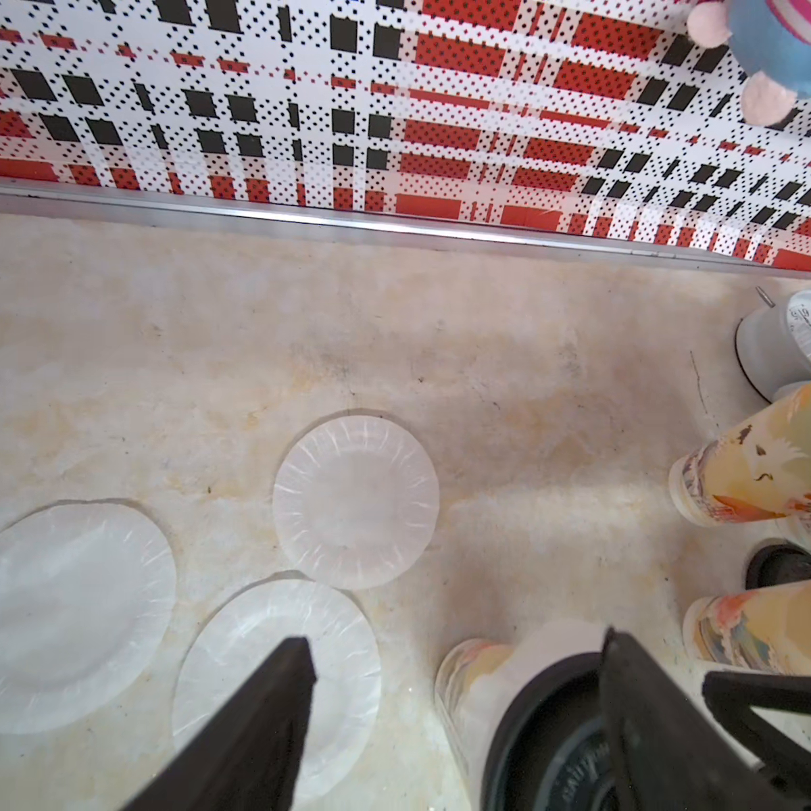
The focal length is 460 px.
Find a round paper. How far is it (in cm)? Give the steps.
Pixel: (58, 609)
Opposite edges: (2, 532), (109, 699)
Span in pixels = √((109 − 2)² + (699 − 532)²) = 198 px
Physical span ≈ 11.7 cm
Depth = focal length × physical span / span in pixels = 460 × 11.7 / 198 = 27.2 cm
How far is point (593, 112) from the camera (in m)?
0.407
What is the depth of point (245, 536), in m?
0.314
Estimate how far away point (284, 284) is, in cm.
39.3
